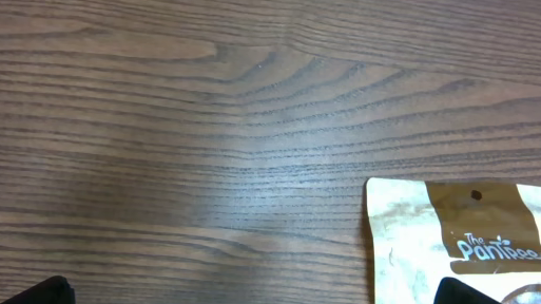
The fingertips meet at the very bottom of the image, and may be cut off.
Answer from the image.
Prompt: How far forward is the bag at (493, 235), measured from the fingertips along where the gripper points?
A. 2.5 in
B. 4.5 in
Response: B

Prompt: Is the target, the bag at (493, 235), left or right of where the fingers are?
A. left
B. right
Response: B

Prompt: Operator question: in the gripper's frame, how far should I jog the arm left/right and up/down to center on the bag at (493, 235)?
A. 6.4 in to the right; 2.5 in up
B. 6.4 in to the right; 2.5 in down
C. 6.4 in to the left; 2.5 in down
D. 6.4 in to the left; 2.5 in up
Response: B

